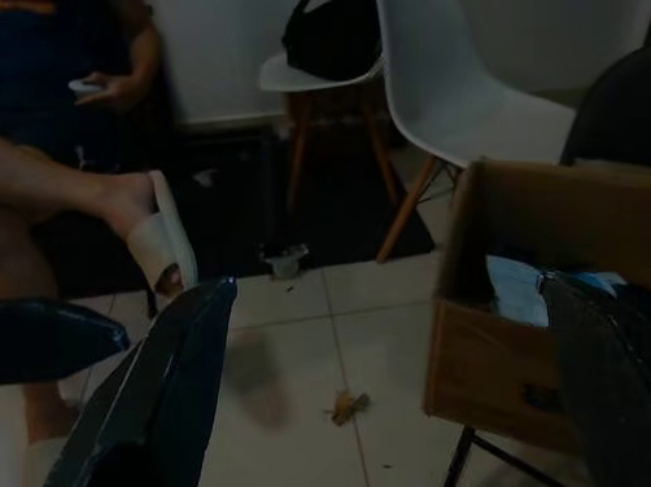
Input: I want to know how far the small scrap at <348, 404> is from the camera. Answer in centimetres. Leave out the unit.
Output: 104.3
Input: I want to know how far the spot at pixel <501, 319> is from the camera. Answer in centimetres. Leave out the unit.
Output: 44.9
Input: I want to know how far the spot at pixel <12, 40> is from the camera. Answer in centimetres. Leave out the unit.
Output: 104.6
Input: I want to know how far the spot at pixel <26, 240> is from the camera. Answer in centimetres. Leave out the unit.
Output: 88.0
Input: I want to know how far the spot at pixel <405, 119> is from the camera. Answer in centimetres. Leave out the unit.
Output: 113.5
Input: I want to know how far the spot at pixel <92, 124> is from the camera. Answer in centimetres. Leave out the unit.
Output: 106.5
